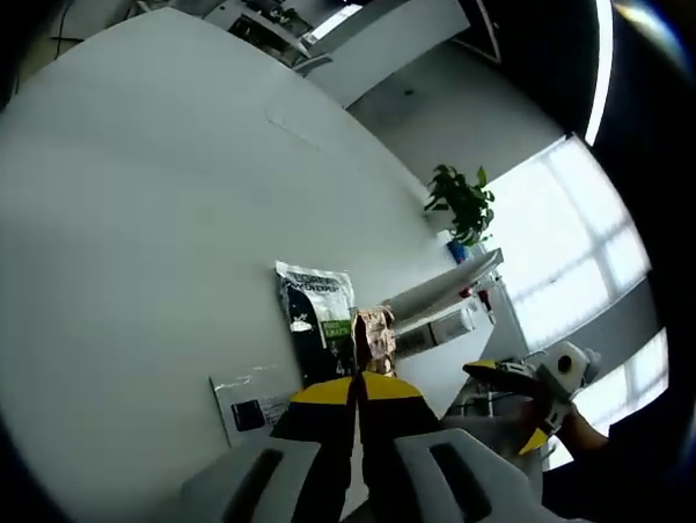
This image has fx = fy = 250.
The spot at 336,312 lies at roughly 27 centimetres from the camera.
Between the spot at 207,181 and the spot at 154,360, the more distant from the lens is the spot at 207,181.
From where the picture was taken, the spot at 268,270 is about 23 centimetres away.
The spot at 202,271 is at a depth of 17 centimetres.
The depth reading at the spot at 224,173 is 24 centimetres.
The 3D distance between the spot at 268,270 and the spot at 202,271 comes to 7 centimetres.
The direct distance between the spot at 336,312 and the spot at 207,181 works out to 20 centimetres.
